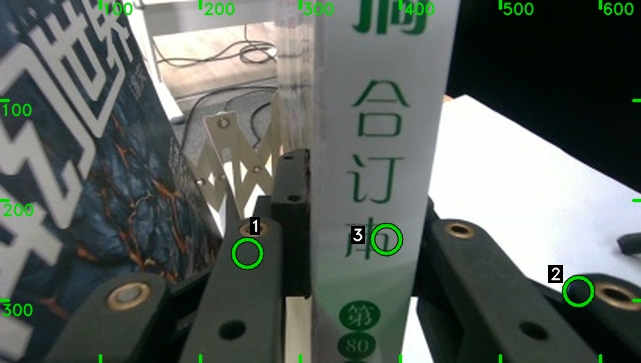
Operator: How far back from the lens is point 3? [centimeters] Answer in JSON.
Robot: {"answer_cm": 6.7}
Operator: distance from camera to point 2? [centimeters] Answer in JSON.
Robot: {"answer_cm": 6.2}
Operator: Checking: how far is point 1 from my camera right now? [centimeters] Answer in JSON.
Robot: {"answer_cm": 6.9}
